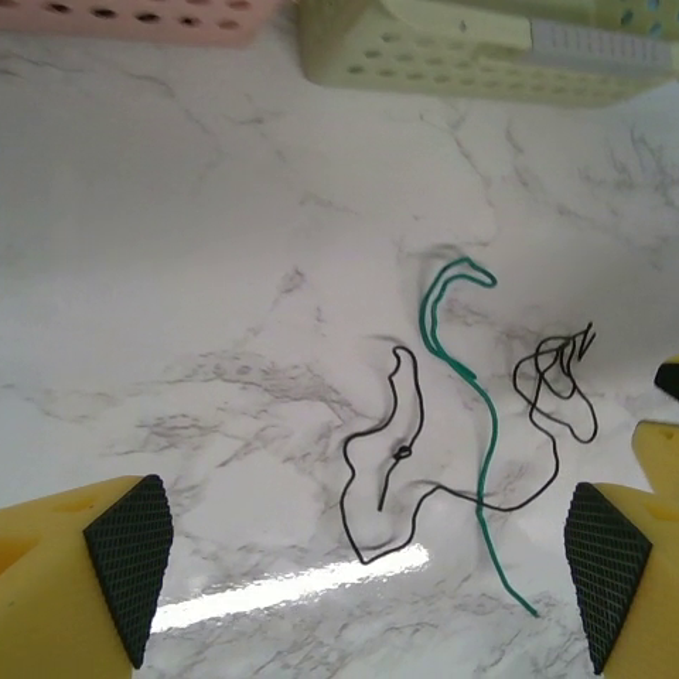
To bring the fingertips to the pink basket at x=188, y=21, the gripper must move 7.1 centimeters left, 7.6 centimeters up and 17.0 centimeters forward.
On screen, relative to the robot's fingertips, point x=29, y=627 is lower.
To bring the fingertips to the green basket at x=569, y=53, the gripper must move 7.4 centimeters right, 6.6 centimeters up and 16.8 centimeters forward.
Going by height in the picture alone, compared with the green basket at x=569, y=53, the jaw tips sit lower.
